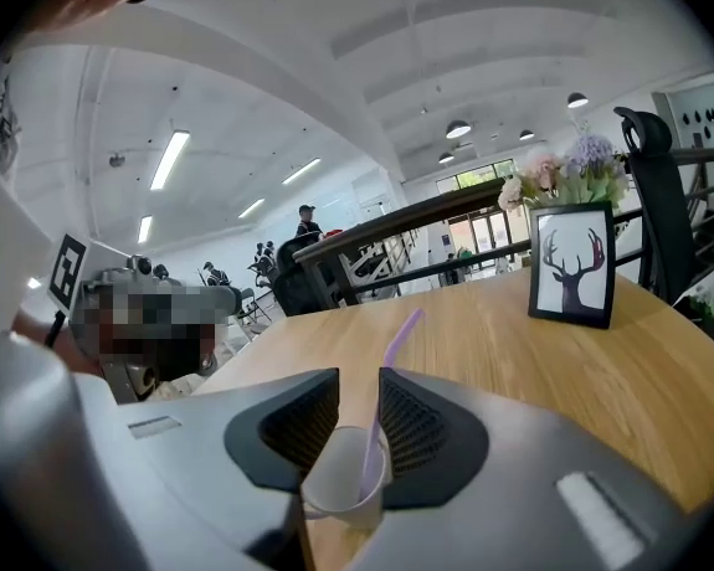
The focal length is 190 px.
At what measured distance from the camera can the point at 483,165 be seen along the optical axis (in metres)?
5.336

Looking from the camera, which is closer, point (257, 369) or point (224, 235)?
point (257, 369)

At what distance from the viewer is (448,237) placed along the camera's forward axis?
735.6 centimetres

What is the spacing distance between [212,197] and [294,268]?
571.0cm

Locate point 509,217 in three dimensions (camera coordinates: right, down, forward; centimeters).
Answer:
(608.9, -266.6, 592.7)

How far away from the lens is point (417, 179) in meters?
6.478

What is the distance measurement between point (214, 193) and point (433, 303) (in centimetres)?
621.2

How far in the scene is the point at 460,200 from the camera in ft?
1.686

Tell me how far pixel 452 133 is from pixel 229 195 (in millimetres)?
6135

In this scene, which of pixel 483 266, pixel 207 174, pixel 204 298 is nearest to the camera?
pixel 204 298

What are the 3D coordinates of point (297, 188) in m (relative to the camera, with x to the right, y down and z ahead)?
(-1.948, -3.144, 5.497)

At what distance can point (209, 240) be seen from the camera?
4897 millimetres

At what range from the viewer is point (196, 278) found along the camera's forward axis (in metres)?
4.519

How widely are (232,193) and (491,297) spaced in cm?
661.8

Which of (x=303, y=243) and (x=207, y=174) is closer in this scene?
(x=303, y=243)

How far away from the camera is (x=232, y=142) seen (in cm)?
282.9

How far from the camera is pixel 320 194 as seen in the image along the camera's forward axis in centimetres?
540.1

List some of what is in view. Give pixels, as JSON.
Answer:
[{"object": "cup", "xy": [342, 476]}, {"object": "straw", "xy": [397, 339]}]
